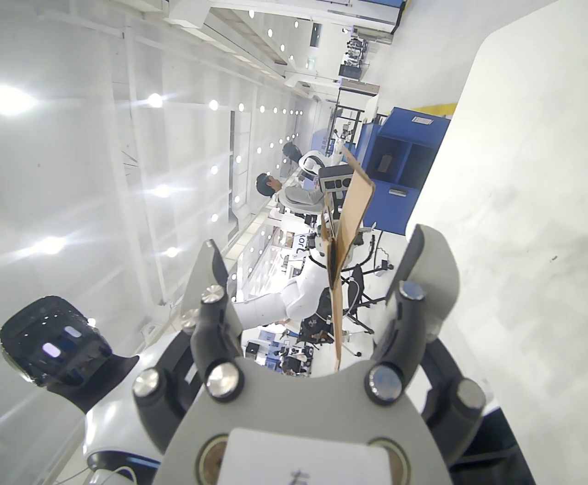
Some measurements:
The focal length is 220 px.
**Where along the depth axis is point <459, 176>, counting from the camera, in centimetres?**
53.1 centimetres

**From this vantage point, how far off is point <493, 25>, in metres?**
1.535 metres

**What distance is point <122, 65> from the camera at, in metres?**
3.069 metres

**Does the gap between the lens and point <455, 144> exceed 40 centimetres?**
yes

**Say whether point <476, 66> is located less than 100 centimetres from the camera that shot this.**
yes

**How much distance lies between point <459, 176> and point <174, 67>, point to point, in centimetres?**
527.9 centimetres

